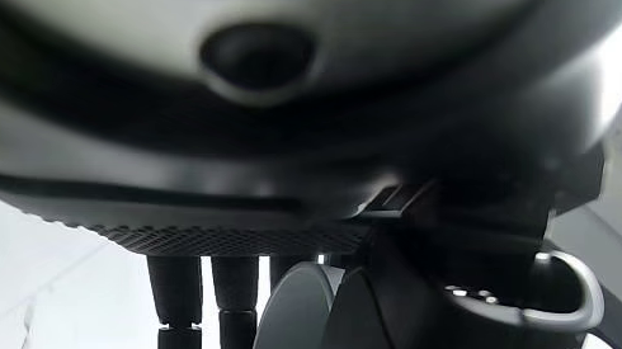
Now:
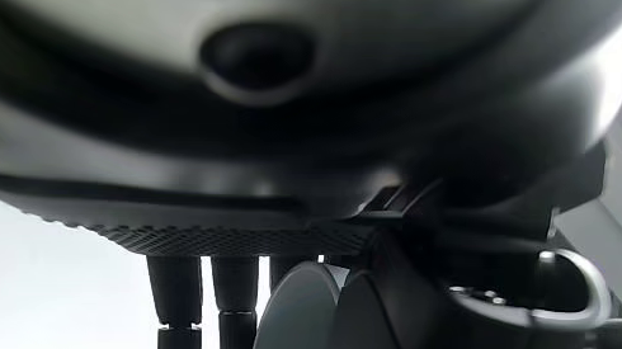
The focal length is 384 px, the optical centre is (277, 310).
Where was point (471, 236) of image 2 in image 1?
on the gripper
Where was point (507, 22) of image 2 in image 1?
on the gripper
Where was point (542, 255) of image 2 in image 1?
on the gripper
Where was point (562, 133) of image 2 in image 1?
on the gripper
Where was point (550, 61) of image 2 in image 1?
on the gripper
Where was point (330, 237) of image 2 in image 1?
on the gripper
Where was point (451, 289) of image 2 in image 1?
on the gripper
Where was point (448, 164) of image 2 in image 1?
on the gripper
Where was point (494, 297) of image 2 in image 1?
on the gripper
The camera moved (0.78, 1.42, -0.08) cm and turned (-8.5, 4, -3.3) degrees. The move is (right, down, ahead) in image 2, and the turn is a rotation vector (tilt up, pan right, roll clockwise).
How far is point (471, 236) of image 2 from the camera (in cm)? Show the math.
Match in image 1: it moves with the camera, so can't triangulate
Depth ≈ 5.8 cm
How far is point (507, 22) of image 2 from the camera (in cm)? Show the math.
Match in image 1: it moves with the camera, so can't triangulate
Depth ≈ 4.4 cm
